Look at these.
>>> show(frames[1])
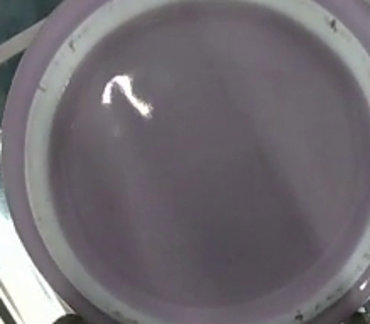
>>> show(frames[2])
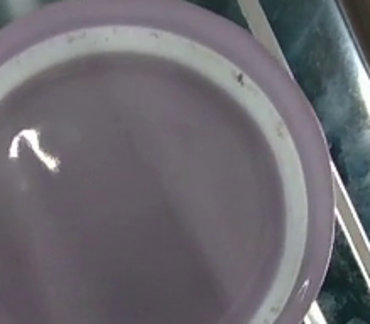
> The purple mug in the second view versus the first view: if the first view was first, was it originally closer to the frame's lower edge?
No.
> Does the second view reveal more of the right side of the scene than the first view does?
Yes.
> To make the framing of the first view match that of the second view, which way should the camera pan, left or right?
Right.
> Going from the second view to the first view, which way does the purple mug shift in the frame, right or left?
Right.
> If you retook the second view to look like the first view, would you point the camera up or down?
Down.
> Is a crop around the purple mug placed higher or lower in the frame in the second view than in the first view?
Lower.
